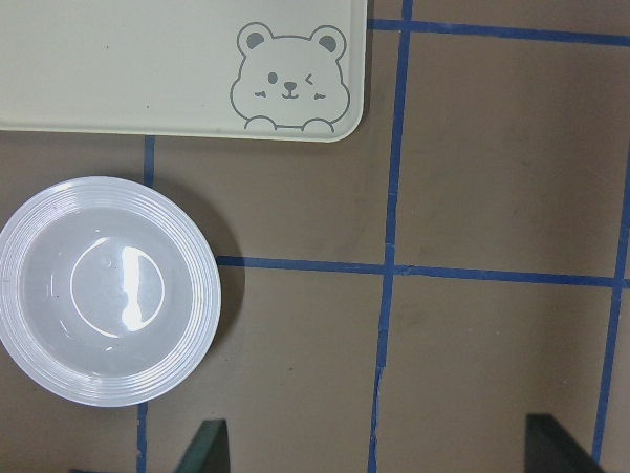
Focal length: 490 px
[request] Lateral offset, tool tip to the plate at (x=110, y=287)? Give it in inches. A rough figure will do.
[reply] Left 9 inches.
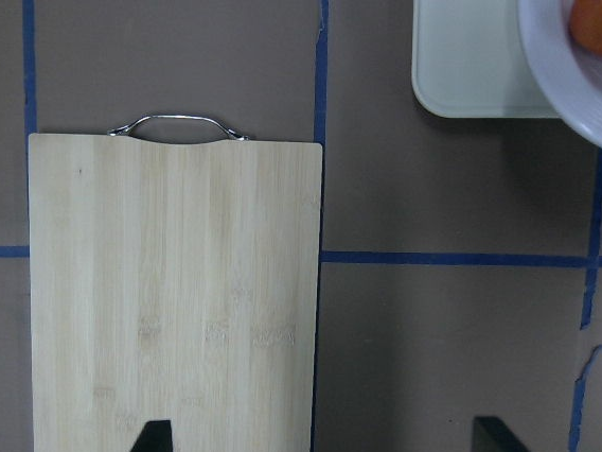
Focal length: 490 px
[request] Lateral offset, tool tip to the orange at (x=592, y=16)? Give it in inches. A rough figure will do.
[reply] Right 8 inches.
